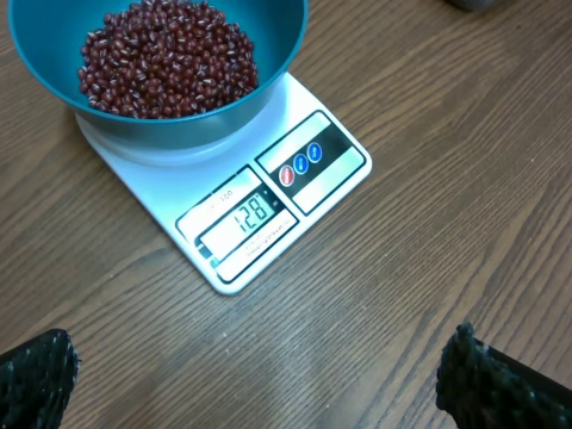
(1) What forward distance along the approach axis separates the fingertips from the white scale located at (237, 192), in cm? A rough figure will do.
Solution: The along-axis distance from the fingertips to the white scale located at (237, 192) works out to 18 cm.
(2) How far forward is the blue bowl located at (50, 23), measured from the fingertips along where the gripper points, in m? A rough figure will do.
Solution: For the fingertips to be even with the blue bowl located at (50, 23), the arm must advance 0.20 m.
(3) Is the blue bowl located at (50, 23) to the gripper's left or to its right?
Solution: For alignment with the blue bowl located at (50, 23), the direction of travel is left.
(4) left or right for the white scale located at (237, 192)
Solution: Relative to the end effector, the white scale located at (237, 192) falls on the left.
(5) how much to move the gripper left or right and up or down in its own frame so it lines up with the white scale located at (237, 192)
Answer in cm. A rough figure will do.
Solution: Aligning the claw with the white scale located at (237, 192) in the gripper frame takes 2 cm left and 3 cm down.
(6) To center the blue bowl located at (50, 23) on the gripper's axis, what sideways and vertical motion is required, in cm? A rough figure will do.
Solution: The sideways and vertical offset from the gripper's axis to the blue bowl located at (50, 23) is 13 cm left and 8 cm up.
